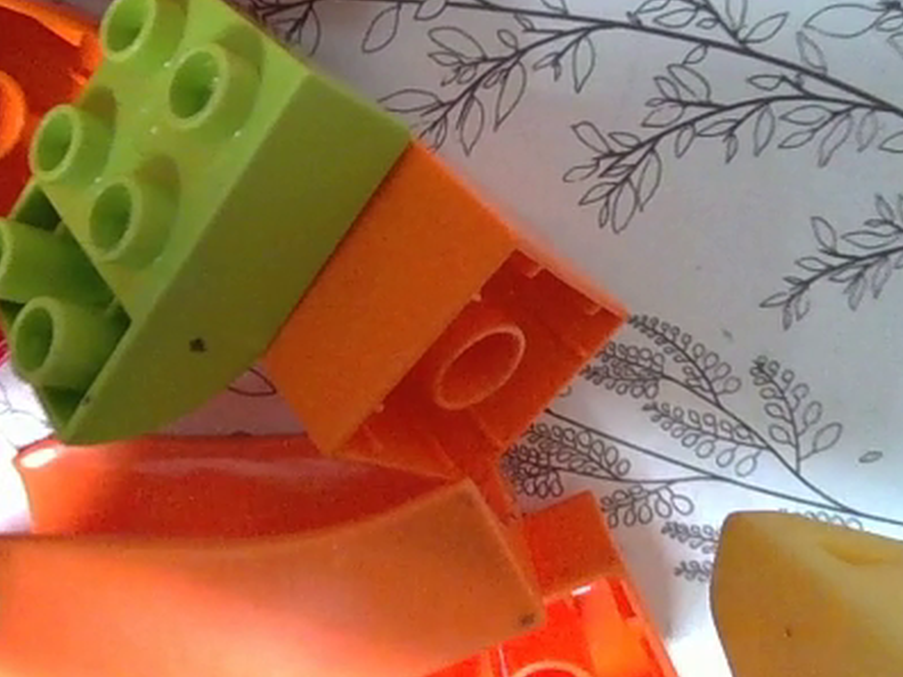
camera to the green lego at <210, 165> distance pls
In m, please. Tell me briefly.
The camera sees the green lego at <210, 165> at a depth of 0.090 metres.

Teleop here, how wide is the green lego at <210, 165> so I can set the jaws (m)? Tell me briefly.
For the green lego at <210, 165>, the width is 0.036 metres.

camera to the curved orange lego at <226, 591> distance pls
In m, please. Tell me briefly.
From the lens, the curved orange lego at <226, 591> is about 0.095 metres away.

